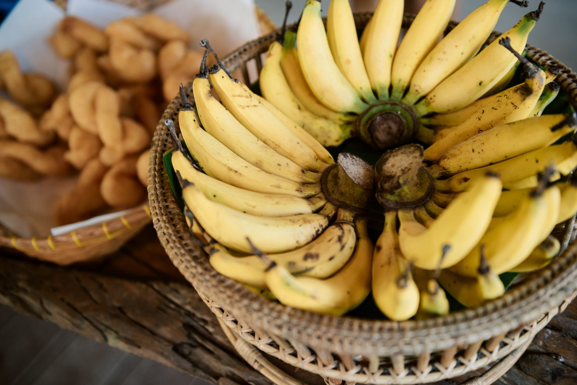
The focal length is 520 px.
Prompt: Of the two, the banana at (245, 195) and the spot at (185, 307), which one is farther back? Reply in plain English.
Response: the spot at (185, 307)

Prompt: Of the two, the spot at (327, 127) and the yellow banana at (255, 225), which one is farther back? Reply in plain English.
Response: the spot at (327, 127)

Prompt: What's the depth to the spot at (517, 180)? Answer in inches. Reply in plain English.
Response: Close to 17.3 inches.

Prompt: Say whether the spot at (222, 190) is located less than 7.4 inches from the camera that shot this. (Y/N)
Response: N

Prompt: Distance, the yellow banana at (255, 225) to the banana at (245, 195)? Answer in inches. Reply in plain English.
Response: Straight line: 1.6 inches.

